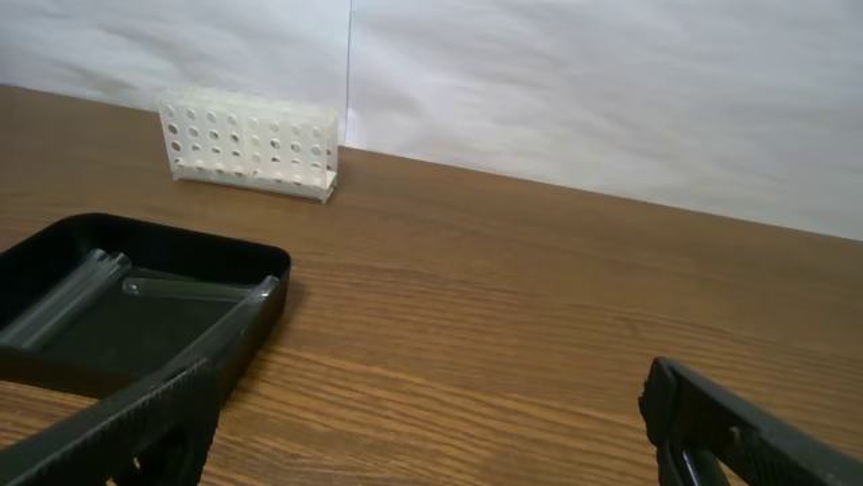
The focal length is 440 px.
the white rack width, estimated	3.9in
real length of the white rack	7.5in
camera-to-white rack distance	18.4in
